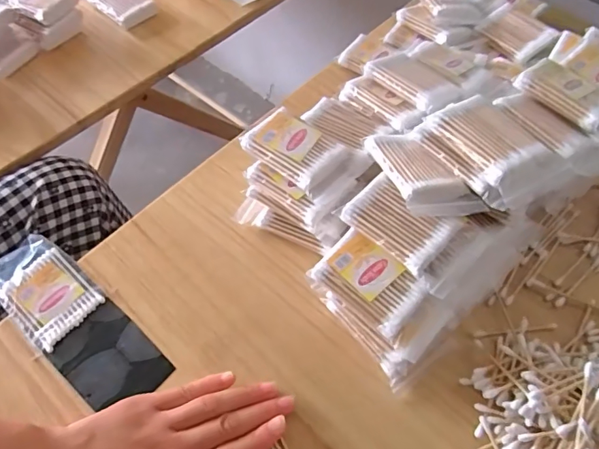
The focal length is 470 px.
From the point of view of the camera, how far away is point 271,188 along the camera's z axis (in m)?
0.386

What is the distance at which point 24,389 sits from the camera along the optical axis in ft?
1.113

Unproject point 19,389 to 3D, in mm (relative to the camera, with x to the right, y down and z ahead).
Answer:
(-207, 122, 339)

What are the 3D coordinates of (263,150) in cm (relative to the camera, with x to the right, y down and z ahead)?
(-2.9, -5.9, 37.4)

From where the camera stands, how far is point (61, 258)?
394 millimetres

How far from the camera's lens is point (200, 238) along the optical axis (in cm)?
41.7

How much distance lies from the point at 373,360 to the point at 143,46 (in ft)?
1.465

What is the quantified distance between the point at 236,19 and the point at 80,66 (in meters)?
0.197

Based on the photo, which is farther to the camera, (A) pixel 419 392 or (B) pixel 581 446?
(A) pixel 419 392

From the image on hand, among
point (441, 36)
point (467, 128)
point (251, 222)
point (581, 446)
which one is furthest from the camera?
point (441, 36)

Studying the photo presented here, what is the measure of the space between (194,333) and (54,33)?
0.396 m

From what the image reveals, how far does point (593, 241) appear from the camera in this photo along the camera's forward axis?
43.8cm

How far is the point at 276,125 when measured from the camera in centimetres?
38.8

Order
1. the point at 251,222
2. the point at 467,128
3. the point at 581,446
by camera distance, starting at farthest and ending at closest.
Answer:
the point at 251,222 → the point at 467,128 → the point at 581,446

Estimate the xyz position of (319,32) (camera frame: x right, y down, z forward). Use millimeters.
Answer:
(48, -487, 1208)

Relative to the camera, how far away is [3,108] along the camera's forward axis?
19.55 inches

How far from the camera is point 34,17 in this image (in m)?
0.502

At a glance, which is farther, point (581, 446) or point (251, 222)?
point (251, 222)

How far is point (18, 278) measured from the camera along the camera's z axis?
1.238 ft

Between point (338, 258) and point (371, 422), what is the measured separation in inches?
4.80

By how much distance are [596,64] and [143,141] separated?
1066 mm
